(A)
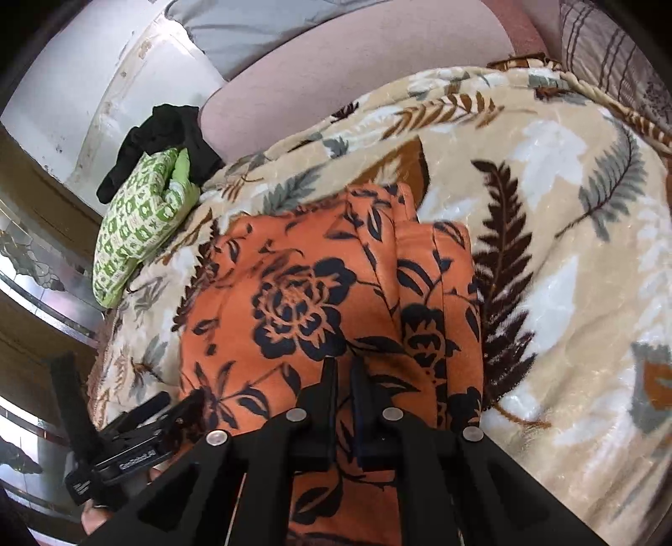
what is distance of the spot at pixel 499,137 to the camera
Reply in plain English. About 19.0 cm from the camera.
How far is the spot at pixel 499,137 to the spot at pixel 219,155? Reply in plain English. ~50.8 cm
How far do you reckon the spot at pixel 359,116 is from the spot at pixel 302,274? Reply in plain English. Roughly 31.2 cm in a straight line.
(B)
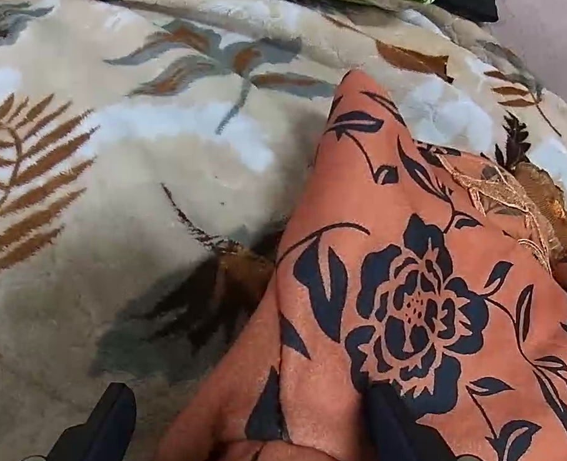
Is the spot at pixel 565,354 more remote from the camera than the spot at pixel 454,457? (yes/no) yes
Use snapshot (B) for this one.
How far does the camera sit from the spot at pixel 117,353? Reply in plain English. It's about 12.2 cm away.
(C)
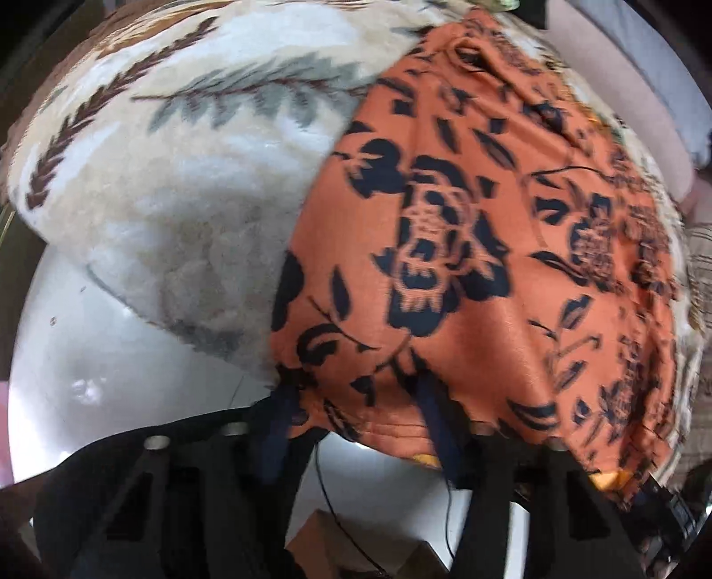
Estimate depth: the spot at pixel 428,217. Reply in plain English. 9.7 cm or so.
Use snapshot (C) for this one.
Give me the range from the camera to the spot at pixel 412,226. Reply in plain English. The depth is 9.6 cm.
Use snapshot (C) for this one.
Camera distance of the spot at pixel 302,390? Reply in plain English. 10.3 cm.
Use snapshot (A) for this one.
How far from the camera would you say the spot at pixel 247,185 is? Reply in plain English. About 40.5 cm.
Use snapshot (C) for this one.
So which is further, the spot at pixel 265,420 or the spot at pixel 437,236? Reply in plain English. Probably the spot at pixel 437,236.
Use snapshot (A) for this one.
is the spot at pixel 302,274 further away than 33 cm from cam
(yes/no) no
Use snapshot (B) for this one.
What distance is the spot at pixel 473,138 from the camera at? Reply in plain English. About 26.2 cm from the camera.
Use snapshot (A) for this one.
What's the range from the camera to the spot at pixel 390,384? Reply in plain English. Somewhere near 10.8 cm.
